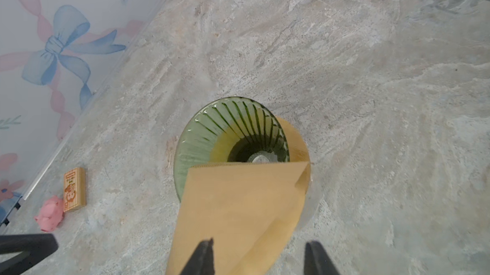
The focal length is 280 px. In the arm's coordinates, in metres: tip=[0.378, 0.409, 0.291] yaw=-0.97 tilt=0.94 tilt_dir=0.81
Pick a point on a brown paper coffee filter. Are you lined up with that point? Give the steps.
Brown paper coffee filter: at (243, 202)
Where the gripper would land, going straight down: (320, 241)
Offset right in the picture ≈ -0.030 m
Offset up in the picture ≈ 0.024 m
Picture right, in the arm's axes = (cos(yaw), sin(yaw)) = (cos(-0.97), sin(-0.97)) = (0.565, -0.825)
Picture up, in the arm's axes = (-sin(yaw), cos(yaw)) = (0.825, 0.565)
Move = offset right × picture right + offset up × picture up = -0.030 × (0.565, -0.825) + 0.024 × (0.825, 0.565) = (0.003, 0.038) m
Goal = tip + move = (0.378, 0.409) + (0.003, 0.038) = (0.381, 0.447) m
Length of the move = √(0.003² + 0.038²) = 0.038 m
Lined up (within 0.02 m)? 0.038 ≥ 0.02, so no
